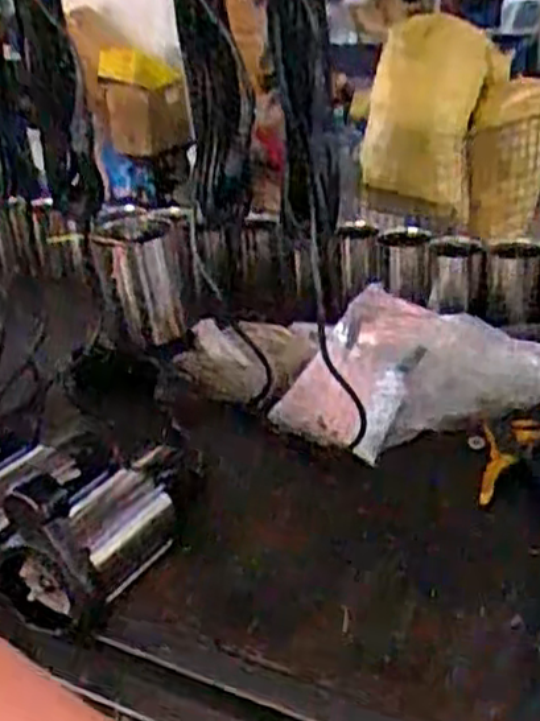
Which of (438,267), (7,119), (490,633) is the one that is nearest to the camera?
(490,633)

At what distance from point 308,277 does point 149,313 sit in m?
0.24

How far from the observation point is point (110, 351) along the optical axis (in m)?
1.37

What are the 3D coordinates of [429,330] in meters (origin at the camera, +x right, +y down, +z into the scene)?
(0.204, -0.038, 1.193)

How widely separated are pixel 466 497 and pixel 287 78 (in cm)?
53.5

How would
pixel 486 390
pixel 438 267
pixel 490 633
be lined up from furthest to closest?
1. pixel 438 267
2. pixel 486 390
3. pixel 490 633

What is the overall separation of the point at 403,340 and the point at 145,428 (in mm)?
393

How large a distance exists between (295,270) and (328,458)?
0.34m

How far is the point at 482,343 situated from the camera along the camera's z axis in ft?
3.88

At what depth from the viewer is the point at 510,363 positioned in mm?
1195

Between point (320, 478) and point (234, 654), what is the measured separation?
1.224 feet

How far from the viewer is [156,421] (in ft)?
4.38

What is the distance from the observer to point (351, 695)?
0.81 meters

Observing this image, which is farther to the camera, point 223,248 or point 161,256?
point 223,248

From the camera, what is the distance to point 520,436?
1.12 m

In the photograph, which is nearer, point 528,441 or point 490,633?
point 490,633

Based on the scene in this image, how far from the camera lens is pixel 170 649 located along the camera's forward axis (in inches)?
33.77

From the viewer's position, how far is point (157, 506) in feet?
3.17

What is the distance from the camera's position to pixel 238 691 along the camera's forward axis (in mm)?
827

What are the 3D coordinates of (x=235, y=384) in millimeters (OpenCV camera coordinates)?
(-45, 33, 1235)

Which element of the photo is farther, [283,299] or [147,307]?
[283,299]

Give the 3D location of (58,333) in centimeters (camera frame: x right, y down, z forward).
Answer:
(-32.6, -4.1, 143.8)

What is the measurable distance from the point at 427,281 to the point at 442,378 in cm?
28.5
